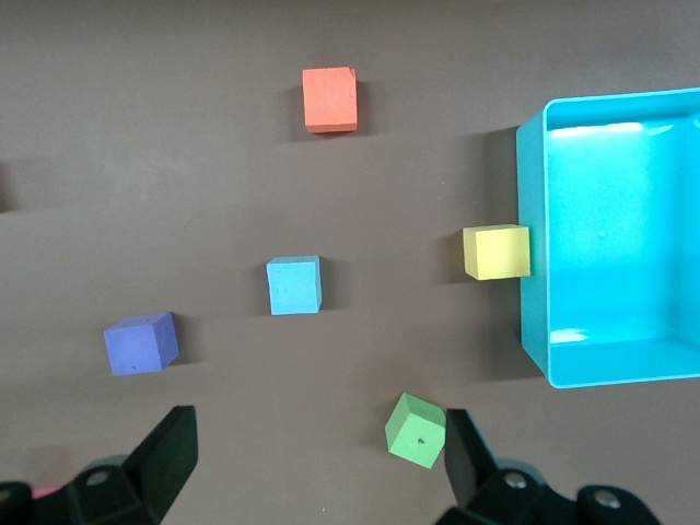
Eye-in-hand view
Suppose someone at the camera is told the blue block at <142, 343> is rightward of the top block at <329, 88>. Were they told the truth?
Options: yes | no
no

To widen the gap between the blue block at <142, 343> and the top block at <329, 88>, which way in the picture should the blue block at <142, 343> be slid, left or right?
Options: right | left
left

